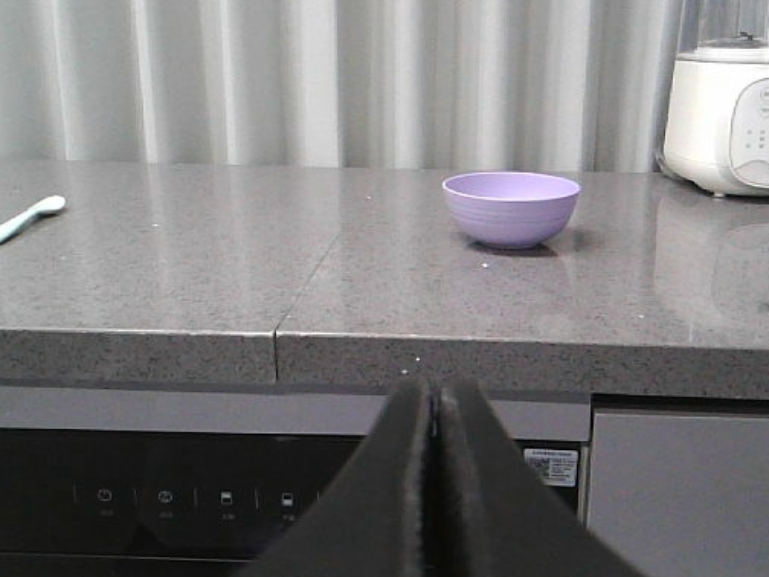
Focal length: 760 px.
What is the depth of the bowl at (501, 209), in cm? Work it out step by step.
Real size ≈ 11.6 cm
Endpoints: (449, 209), (572, 209)
Size in pixels = 572 − 449 = 123 px
Depth = focal length × real size / size in pixels = 760 × 11.6 / 123 = 71.7 cm
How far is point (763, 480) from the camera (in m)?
0.563
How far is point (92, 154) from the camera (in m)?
1.187
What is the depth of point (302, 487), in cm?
58.9
